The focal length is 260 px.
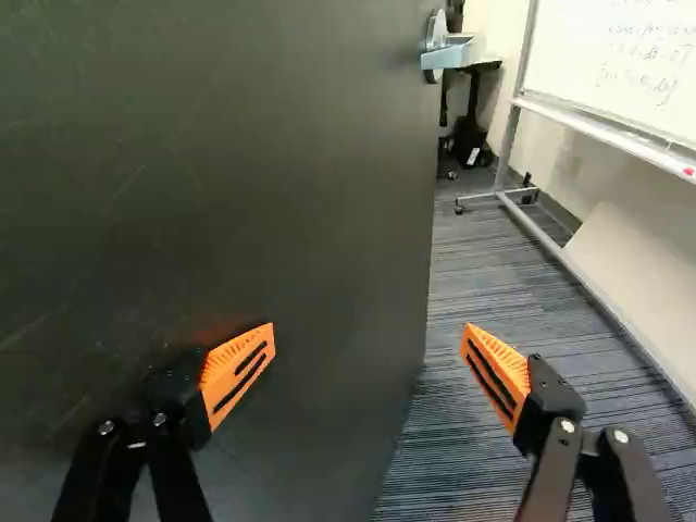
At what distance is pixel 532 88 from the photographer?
1277mm

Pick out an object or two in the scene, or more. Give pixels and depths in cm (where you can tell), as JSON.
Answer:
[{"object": "striped carpet", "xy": [500, 306], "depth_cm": 121.1}, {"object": "dark door", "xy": [208, 163]}, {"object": "whiteboard", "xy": [620, 56], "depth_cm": 80.5}, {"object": "lever handle", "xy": [446, 56]}]

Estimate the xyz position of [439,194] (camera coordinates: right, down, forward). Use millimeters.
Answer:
(664, -635, 2088)

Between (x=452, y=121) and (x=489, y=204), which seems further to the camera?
(x=452, y=121)

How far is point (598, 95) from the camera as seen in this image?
36.01 inches

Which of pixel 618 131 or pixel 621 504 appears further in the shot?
pixel 618 131

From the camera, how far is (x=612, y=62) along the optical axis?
83.8cm

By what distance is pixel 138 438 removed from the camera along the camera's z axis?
0.332 ft

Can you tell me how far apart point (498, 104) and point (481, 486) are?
8.503 feet

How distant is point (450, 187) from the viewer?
2.137 metres

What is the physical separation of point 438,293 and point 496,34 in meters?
2.252

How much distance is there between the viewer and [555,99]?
1129 millimetres

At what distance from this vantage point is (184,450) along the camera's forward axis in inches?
3.68

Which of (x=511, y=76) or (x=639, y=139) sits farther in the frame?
(x=511, y=76)

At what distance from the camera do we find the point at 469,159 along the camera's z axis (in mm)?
2299

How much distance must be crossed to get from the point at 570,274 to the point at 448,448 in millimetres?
1062

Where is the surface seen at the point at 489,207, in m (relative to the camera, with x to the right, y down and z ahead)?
(0.940, -0.466, 1.835)

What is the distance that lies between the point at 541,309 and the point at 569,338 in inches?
6.38
